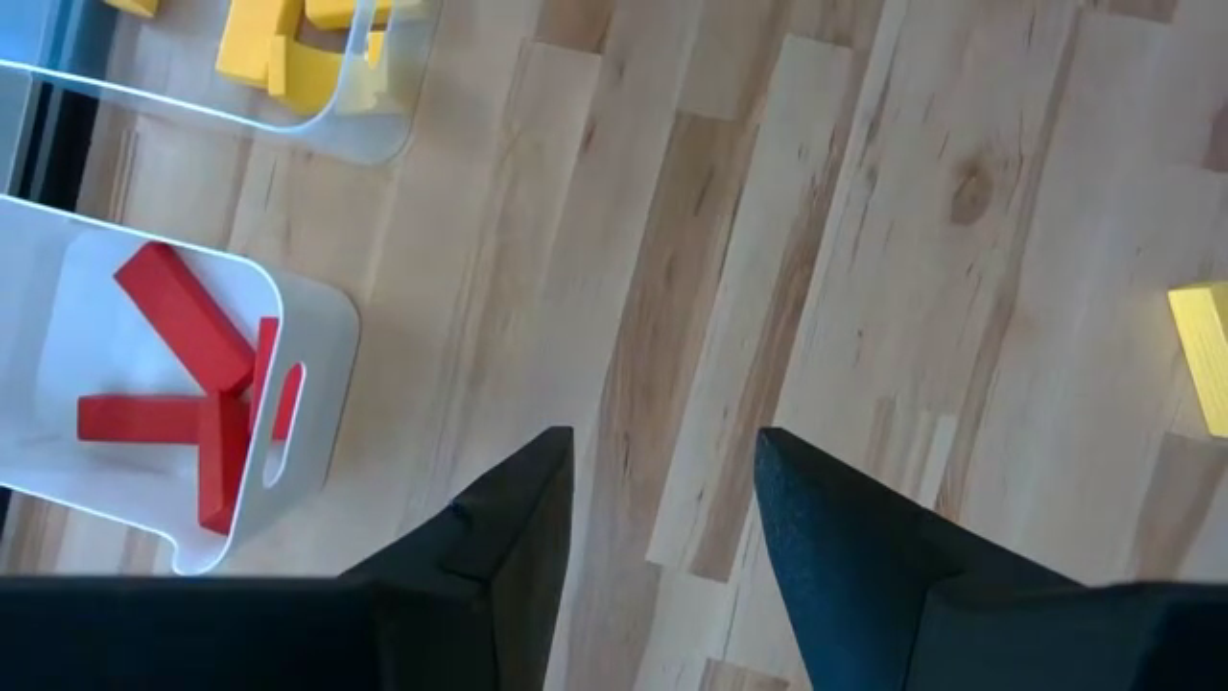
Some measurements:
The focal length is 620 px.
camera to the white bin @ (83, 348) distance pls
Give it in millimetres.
About 346 mm from the camera.
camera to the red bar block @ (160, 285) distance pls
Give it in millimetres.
About 329 mm from the camera.
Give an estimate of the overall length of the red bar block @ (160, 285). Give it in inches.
3.7 in.
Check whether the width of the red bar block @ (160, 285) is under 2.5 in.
Yes.
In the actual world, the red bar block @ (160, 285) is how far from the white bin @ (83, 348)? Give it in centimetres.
roughly 6.8 cm
